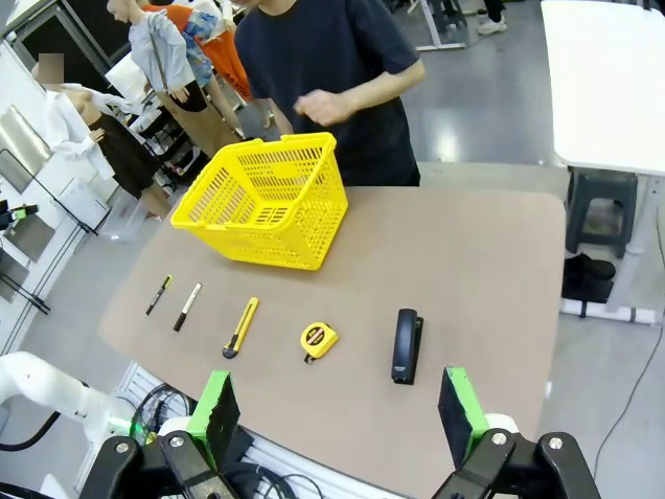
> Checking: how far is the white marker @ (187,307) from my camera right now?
89.5 cm.
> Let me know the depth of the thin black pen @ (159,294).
98.4 cm.
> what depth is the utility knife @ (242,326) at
77.7 cm.
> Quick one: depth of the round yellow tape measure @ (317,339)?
67.2 cm.
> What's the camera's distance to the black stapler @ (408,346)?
56.7 cm.
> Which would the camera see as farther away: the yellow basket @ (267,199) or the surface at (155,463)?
The yellow basket @ (267,199).
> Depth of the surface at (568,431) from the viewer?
109.3 cm.
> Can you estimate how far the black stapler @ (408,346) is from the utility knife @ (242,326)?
37.4 cm.
